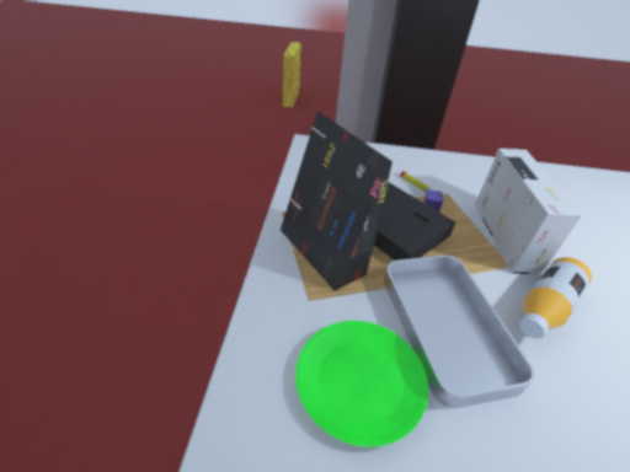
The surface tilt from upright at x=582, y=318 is 90°.
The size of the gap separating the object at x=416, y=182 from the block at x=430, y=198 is 0.017 metres.
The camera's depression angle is 42°.
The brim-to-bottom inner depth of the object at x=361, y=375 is 0.008 metres.
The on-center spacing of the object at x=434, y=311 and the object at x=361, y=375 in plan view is 0.149 metres.
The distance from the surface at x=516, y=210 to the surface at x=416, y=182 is 0.210 metres.
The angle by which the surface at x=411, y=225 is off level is 1°.
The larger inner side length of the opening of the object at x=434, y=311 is 0.204 metres.
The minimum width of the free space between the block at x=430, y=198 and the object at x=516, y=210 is 0.073 metres.
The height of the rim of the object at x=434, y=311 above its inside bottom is 0.025 metres.
